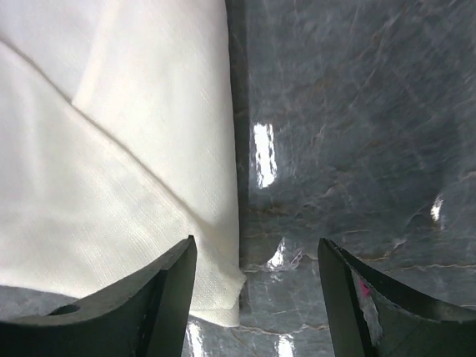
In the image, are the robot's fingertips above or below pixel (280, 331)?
In the image, the robot's fingertips are above pixel (280, 331).

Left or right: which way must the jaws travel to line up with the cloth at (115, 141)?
Left, no doubt.

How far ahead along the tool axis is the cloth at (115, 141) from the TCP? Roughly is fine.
0.07 m along the approach axis.

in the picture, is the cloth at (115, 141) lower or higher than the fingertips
The cloth at (115, 141) is higher in the picture.

